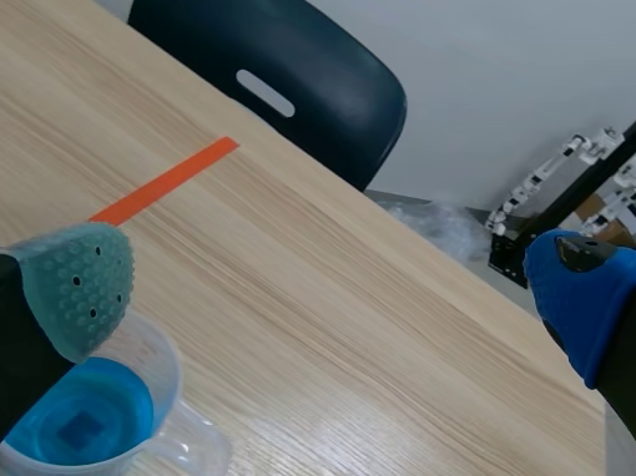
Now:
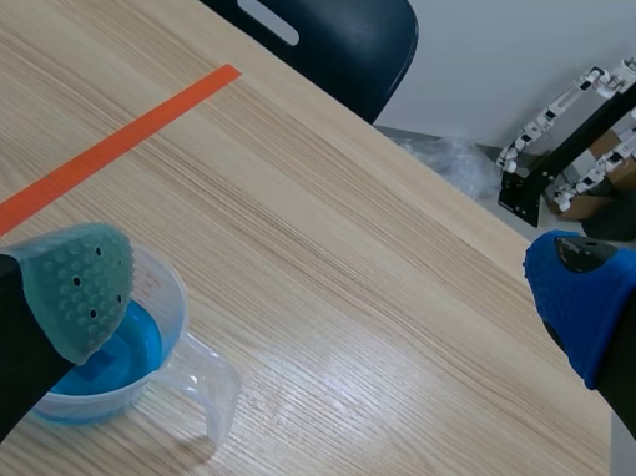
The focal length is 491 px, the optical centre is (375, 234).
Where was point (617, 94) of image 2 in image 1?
[599, 160]
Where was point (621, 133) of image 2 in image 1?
[605, 197]
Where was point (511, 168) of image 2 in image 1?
[501, 231]
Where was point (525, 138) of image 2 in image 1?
[513, 202]
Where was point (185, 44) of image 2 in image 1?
[187, 118]
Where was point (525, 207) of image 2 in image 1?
[515, 269]
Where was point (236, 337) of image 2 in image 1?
[227, 404]
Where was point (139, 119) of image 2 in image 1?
[140, 188]
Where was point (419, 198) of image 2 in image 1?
[409, 264]
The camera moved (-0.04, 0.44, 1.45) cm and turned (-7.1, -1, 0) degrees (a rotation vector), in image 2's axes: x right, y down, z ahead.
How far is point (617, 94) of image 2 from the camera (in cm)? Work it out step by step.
In image 1: (599, 160)
Lens distortion: small
Corrected for the turn = (599, 160) rotated by (7.1, 1, 0) degrees = (616, 95)
Parallax in x = 616 - 617 = -1 px, too small to triangulate
Depth by eye: about 158.3 cm
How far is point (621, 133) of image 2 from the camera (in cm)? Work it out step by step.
In image 1: (605, 197)
Lens distortion: small
Corrected for the turn = (605, 197) rotated by (7.1, 1, 0) degrees = (620, 134)
Parallax in x = 620 - 621 = -1 px, too small to triangulate
Depth by eye: about 177.8 cm
